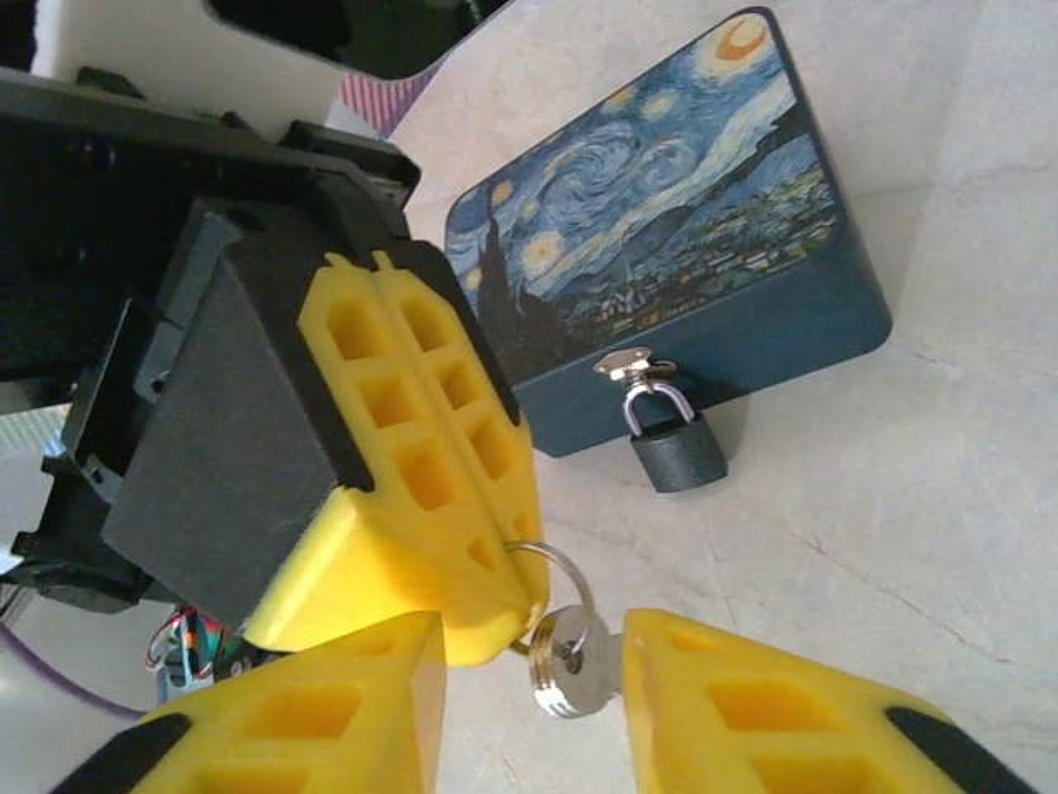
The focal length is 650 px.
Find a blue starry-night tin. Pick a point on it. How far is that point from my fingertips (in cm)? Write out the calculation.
Where the fingertips would meet: at (531, 644), depth ≈ 9.3 cm
Blue starry-night tin: at (678, 248), depth ≈ 23.1 cm
Forward = object depth - fingertip depth = 23.1 - 9.3 = 13.8 cm
Right of the fingertips ≈ 5.5 cm
Down from the fingertips ≈ -8.9 cm
Straight-line distance = sqrt(forward^2 + right^2 + down^2) = sqrt(13.8^2 + 5.5^2 + (-8.9)^2) = 17.3 cm
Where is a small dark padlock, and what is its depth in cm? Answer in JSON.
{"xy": [675, 444], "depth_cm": 25.9}
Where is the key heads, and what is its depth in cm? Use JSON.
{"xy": [571, 665], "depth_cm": 10.4}
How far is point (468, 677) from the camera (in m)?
0.314
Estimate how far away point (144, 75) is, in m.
0.105
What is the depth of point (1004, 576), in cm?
19.8
